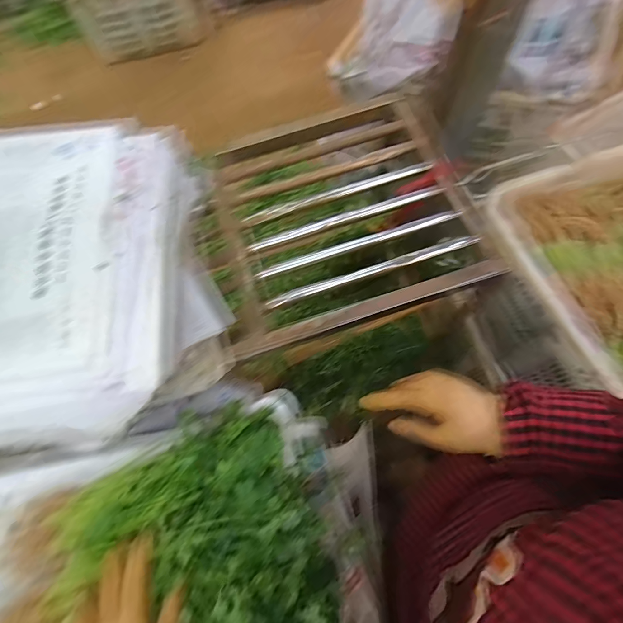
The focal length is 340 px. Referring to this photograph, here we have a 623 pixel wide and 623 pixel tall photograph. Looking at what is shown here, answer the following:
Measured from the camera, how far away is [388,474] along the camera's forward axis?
3.193 feet

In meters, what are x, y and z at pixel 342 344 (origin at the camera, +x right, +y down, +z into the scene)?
(0.118, 0.125, 1.289)

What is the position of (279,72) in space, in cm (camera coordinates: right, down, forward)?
(-15.0, -113.0, 162.2)

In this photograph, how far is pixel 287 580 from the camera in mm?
316

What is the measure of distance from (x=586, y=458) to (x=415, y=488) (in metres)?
0.74

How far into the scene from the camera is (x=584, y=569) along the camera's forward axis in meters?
0.20

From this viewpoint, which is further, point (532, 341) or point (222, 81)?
point (222, 81)

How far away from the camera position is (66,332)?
0.41 metres

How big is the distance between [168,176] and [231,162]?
0.21m

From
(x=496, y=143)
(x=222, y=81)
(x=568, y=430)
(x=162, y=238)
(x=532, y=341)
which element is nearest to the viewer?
(x=568, y=430)

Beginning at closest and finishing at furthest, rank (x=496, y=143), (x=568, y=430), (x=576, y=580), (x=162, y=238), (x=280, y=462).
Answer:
(x=576, y=580), (x=568, y=430), (x=280, y=462), (x=162, y=238), (x=496, y=143)

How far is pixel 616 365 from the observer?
610 mm

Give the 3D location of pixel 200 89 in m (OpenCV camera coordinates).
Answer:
(-0.552, -1.103, 1.709)

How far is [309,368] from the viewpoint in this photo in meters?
1.25

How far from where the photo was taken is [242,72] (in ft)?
5.40

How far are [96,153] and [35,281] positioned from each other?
22.5 centimetres

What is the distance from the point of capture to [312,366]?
1.26 m

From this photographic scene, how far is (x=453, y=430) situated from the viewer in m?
0.37

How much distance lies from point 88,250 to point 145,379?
19.1 centimetres

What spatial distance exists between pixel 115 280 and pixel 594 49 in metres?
1.31

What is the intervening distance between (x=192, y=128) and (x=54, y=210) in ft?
5.21

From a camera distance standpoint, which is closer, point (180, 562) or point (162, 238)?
point (180, 562)

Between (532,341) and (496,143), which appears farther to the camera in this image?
(496,143)
